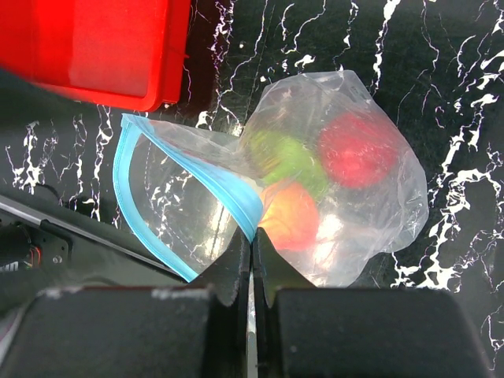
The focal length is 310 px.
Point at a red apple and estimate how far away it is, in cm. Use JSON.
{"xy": [358, 150], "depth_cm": 33.5}
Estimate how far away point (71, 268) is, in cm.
50.2
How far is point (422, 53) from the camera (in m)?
0.318
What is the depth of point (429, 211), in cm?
33.8
